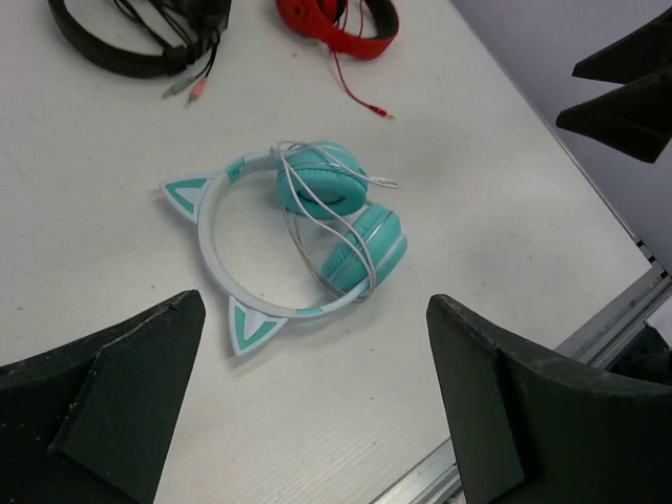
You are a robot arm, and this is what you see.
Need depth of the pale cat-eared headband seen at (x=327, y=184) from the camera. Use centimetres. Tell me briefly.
Its depth is about 38.6 cm.
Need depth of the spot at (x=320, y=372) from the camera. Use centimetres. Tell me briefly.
Its depth is about 37.3 cm.
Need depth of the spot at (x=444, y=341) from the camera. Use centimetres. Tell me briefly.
Its depth is about 12.8 cm.
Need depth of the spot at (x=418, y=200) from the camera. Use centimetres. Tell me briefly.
Its depth is about 50.8 cm.
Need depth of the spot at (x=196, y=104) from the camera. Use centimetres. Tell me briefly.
Its depth is about 44.8 cm.
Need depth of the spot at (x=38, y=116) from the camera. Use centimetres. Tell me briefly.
Its depth is about 37.8 cm.
